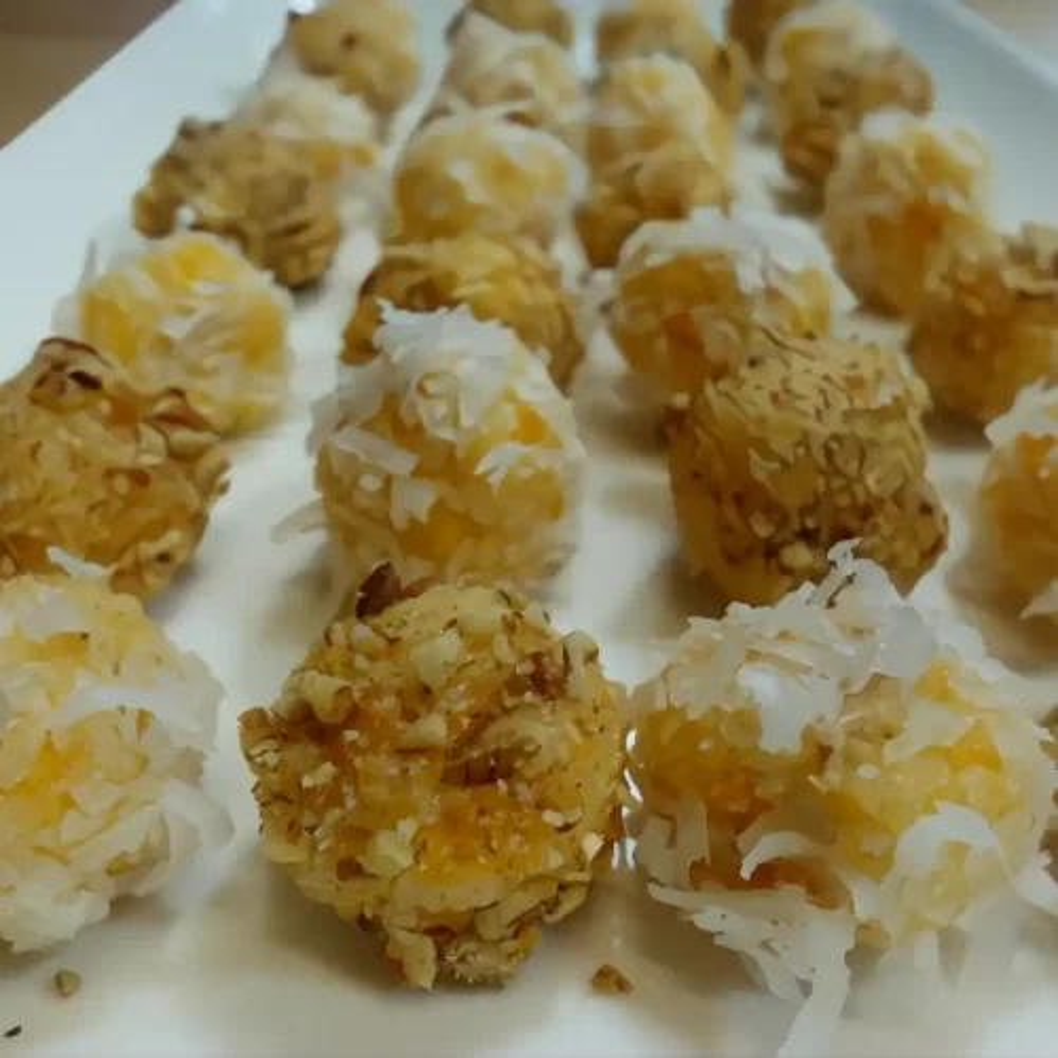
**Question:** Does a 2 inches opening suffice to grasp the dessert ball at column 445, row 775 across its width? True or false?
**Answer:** true

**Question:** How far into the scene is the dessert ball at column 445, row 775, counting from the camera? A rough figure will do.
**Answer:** Its depth is about 7 inches.

